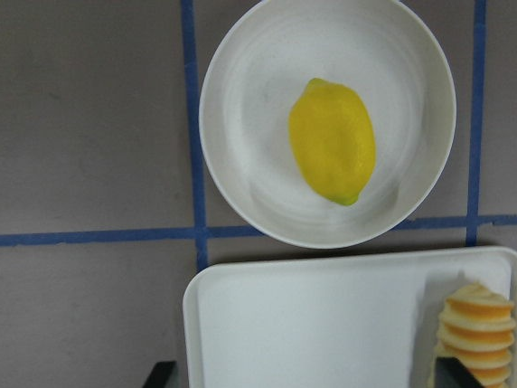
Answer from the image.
**Question:** Should the TCP slide left or right to align with the bowl located at [368, 45]?
[A] right
[B] left
**Answer:** [A] right

**Question:** How far do the arm's fingertips sit from the lemon?
[A] 9 cm
[B] 17 cm
**Answer:** [B] 17 cm

**Question:** How big a vertical shift, in the end effector's frame, aims the gripper at the bowl located at [368, 45]?
[A] down by 17 cm
[B] up by 17 cm
**Answer:** [B] up by 17 cm

